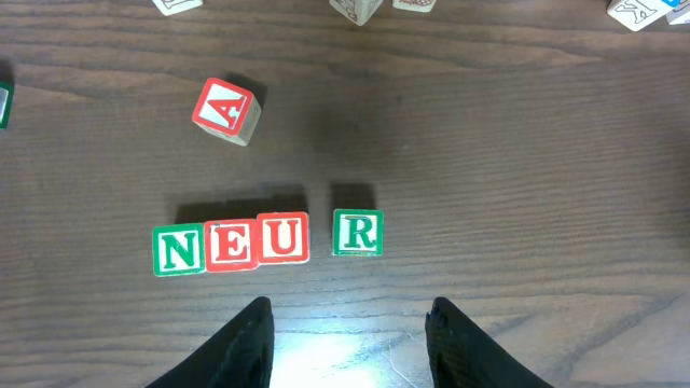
Operator: Would the red-faced cube at (281, 226) make it through a 18 millimetres-wide passage?
(A) No
(B) Yes
Robot: A
Operator: What's the z-distance of the red-faced cube at (281, 226) from the camera?
(A) 209 millimetres
(B) 119 millimetres
Robot: A
